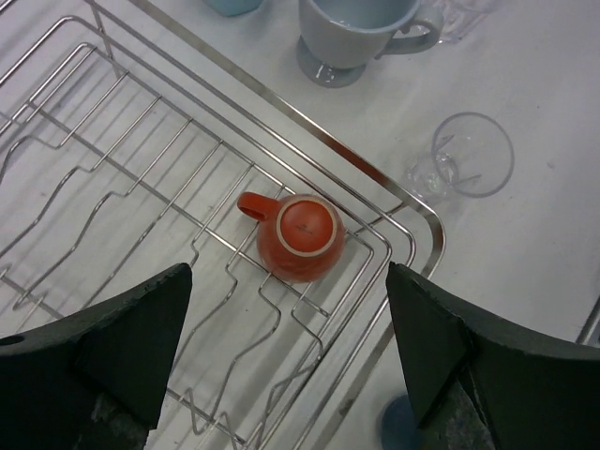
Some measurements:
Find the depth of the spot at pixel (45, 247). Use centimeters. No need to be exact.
About 28 cm
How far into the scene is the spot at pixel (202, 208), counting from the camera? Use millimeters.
About 300 mm
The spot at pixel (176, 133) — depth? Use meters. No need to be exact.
About 0.30 m
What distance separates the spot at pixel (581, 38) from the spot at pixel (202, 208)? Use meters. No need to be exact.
About 0.42 m
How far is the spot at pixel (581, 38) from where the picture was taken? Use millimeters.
About 377 mm
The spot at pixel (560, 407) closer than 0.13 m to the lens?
Yep
